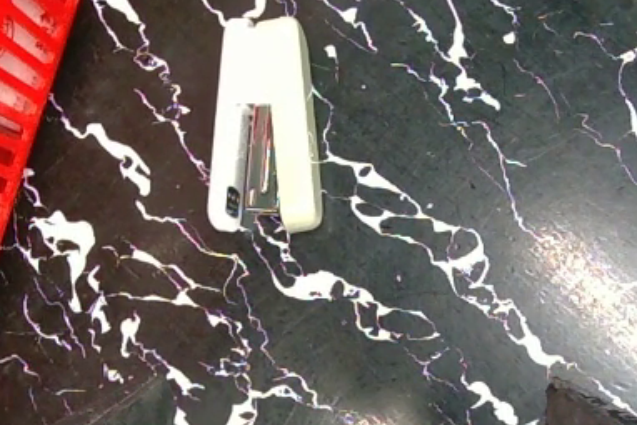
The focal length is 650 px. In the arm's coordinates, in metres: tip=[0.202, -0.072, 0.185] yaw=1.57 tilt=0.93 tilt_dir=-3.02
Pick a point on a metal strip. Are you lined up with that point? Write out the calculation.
Metal strip: pixel (264, 129)
Spot straight below the gripper: (411, 368)
Gap right in the image ~ -0.071 m
Gap up in the image ~ 0.115 m
Image right, in the arm's axes = (cos(yaw), sin(yaw)) = (cos(1.57), sin(1.57)) = (0.001, 1.000)
Image up, in the arm's axes = (-sin(yaw), cos(yaw)) = (-1.000, 0.001)
Move = gap right * image right + gap up * image up = -0.071 * (0.001, 1.000) + 0.115 * (-1.000, 0.001) = (-0.115, -0.071) m
Target = tip + move = (0.202, -0.072) + (-0.115, -0.071) = (0.087, -0.143) m
Distance to move = sqrt((-0.115)**2 + (-0.071)**2) = 0.135 m
Lined up (within 0.02 m)? 0.135 >= 0.02, so no
